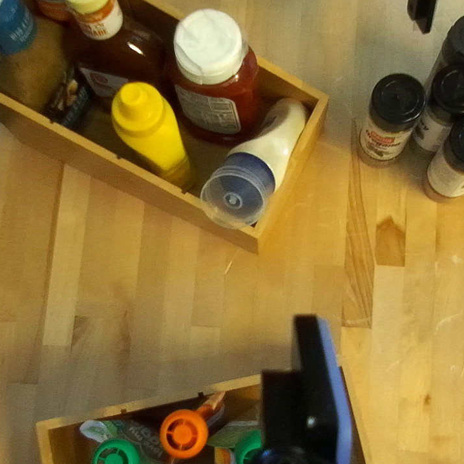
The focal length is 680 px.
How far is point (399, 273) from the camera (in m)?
0.639
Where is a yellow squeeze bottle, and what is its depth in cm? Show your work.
Location: (146, 125)
Edge pixels: (137, 152), (175, 119)
Size in pixels = sqrt((175 - 137)^2 + (152 - 119)^2) = 50 px
Real size: about 4.0 cm
Distance = focal length * real size / size in pixels = 680 * 4.0 / 50 = 54.4 cm
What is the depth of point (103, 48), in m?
0.529
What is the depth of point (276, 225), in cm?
65.3
